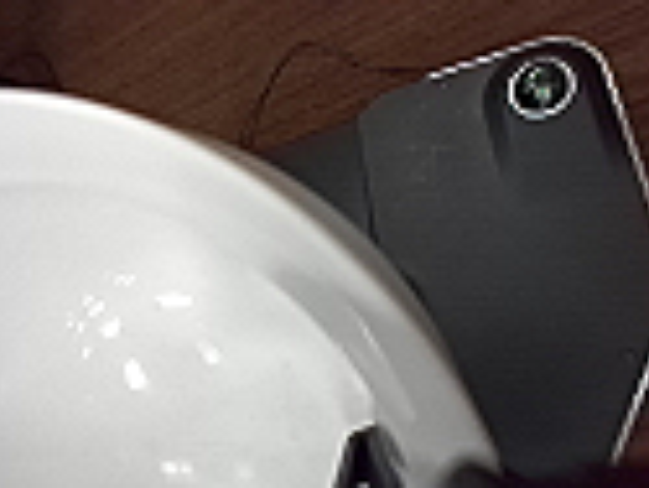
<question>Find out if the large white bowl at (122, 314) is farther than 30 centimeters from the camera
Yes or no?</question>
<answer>No.</answer>
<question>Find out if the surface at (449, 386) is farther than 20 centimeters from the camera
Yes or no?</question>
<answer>No.</answer>
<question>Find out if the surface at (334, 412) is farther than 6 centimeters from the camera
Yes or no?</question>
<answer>Yes.</answer>
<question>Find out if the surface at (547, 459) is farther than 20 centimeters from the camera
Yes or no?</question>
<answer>Yes.</answer>
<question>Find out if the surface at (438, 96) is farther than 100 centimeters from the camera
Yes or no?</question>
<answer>No.</answer>
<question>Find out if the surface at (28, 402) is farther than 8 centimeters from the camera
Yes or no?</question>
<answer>Yes.</answer>
